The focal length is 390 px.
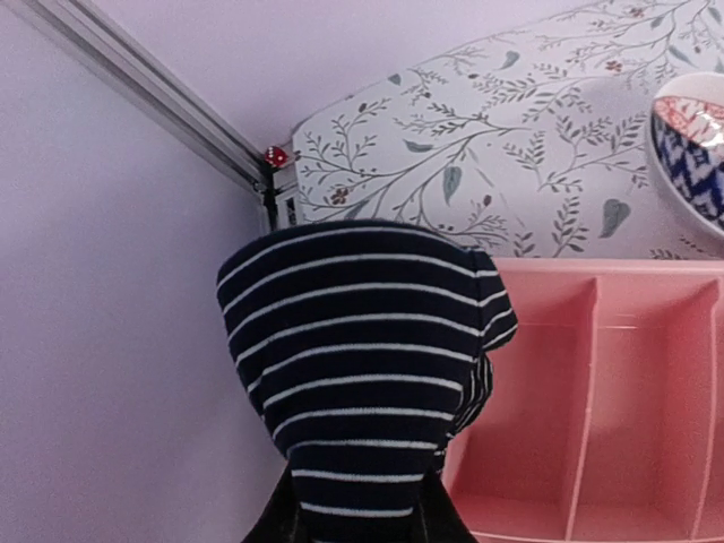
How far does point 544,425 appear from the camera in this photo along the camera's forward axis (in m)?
0.19

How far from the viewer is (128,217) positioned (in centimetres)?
23.3

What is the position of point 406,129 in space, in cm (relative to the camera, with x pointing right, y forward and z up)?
(3.9, 30.4, 11.3)

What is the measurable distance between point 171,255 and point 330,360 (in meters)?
0.24

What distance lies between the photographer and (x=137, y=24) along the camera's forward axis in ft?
0.74

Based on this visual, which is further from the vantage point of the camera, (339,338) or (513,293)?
(513,293)

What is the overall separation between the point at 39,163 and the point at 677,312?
36.7cm

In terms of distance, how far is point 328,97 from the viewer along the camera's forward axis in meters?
0.34

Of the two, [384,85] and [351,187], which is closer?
[351,187]

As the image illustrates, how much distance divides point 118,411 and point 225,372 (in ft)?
0.34

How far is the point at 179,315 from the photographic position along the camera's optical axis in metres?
0.25

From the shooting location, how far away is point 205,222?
1.032ft

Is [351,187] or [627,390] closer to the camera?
[627,390]

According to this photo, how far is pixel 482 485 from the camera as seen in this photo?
0.632 feet

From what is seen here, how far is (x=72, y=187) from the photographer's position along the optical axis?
0.19m

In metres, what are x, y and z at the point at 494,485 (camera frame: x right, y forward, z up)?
(0.079, 0.190, -0.127)

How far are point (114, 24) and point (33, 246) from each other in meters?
0.19

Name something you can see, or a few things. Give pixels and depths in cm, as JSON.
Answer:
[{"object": "dark striped underwear roll", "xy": [362, 362], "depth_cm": 6.8}]
